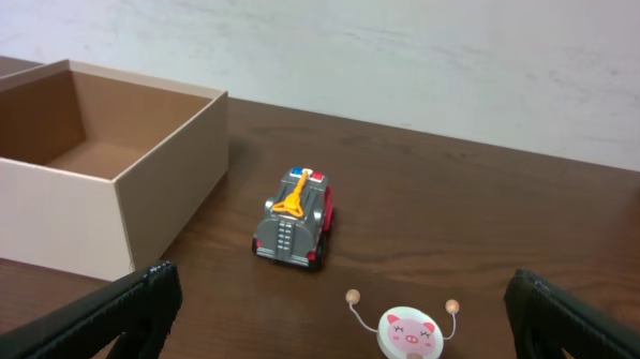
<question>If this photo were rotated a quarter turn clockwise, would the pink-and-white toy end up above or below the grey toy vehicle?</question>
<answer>below</answer>
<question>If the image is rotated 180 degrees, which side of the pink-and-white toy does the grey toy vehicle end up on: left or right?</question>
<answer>right</answer>
